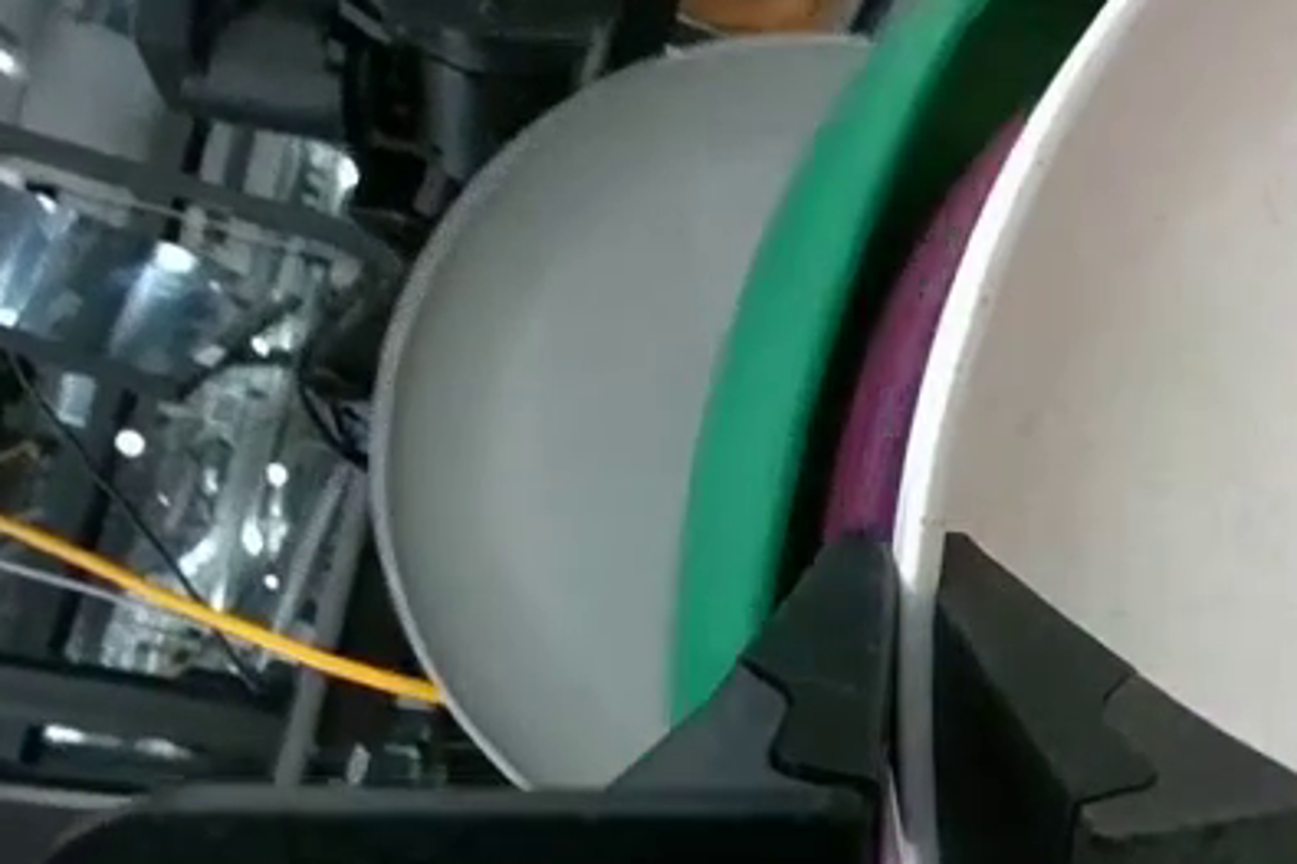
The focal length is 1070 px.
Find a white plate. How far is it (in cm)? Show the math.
Position in the image: (559, 320)
Opposite edges: (470, 730), (665, 61)
Apparent size = sqrt((665 - 470)^2 + (730 - 61)^2) = 697 px
Actual size: about 21.4 cm
Distance from the camera = focal length * actual size / apparent size = 1070 * 21.4 / 697 = 32.9 cm
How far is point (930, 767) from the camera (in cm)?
9.0
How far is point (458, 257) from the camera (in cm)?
32.2
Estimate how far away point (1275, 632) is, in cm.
14.3
